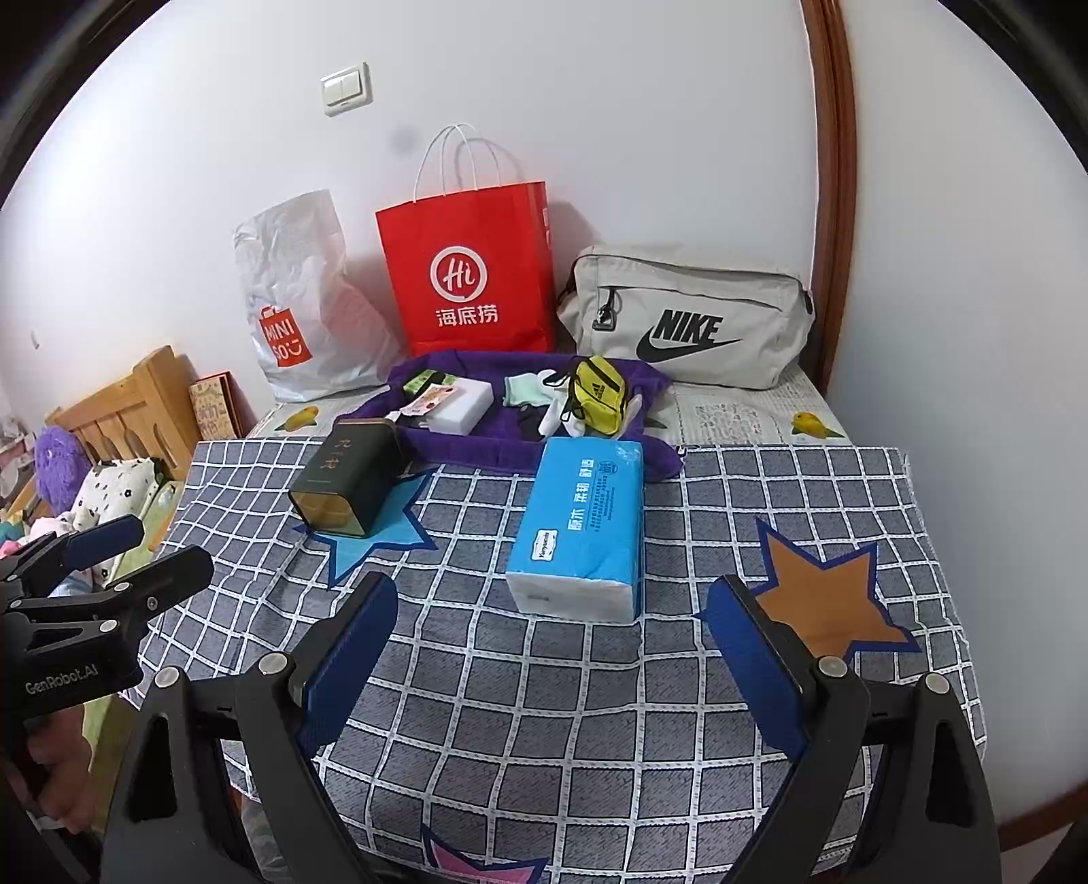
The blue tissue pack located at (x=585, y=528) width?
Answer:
About 0.090 m.
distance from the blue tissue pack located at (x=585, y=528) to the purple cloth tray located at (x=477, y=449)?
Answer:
I get 0.181 m.
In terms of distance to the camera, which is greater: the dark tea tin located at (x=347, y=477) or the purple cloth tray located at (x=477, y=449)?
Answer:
The purple cloth tray is further away.
